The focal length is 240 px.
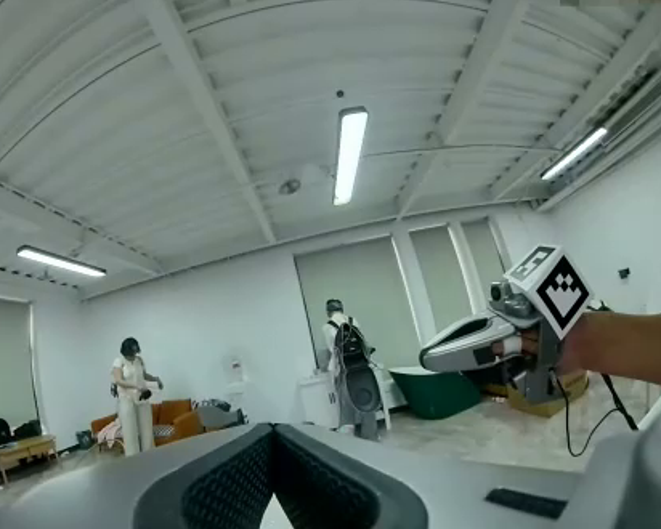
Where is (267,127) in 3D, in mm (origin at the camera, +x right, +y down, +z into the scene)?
(-466, -1128, 1836)

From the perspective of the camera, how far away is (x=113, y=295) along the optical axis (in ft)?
10.899

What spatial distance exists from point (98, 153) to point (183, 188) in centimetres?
88.0

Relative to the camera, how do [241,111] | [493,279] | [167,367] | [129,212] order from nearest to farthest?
[241,111], [129,212], [167,367], [493,279]

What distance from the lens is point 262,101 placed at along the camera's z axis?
159.2cm

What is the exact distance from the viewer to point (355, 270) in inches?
153.92

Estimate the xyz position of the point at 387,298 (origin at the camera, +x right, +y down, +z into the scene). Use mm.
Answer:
(901, 525, 3823)

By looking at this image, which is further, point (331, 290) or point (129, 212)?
point (331, 290)

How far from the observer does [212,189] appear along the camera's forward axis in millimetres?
2324

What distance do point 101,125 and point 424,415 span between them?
4382mm

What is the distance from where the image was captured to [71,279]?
2.740 m

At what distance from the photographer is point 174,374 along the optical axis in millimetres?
3043

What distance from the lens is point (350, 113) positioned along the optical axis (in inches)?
61.02

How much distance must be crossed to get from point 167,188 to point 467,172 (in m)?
3.826

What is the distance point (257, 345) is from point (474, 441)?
295.2 centimetres

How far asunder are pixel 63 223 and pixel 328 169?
8.976ft

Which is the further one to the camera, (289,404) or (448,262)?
(448,262)

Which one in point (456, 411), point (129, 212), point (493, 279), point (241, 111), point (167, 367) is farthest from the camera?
point (493, 279)

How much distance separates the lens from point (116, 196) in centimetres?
177.8

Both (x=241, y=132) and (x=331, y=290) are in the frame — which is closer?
(x=241, y=132)

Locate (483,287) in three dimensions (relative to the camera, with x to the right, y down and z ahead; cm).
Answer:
(263.4, 32.4, 397.8)

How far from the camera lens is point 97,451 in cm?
197.6

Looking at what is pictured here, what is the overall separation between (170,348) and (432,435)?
3.875 m
